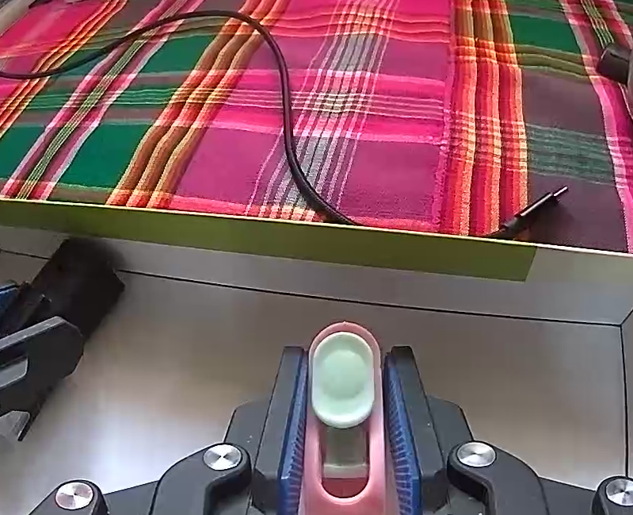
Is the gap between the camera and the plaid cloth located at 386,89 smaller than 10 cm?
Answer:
nope
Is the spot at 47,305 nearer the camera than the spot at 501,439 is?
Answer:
nope
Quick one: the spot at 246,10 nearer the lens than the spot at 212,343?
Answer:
nope
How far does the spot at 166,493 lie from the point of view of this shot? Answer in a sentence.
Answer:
I'd say 7.0 cm.
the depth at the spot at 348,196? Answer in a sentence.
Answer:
It's 17.0 cm away.
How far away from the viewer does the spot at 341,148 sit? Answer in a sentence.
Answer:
I'd say 18.4 cm.
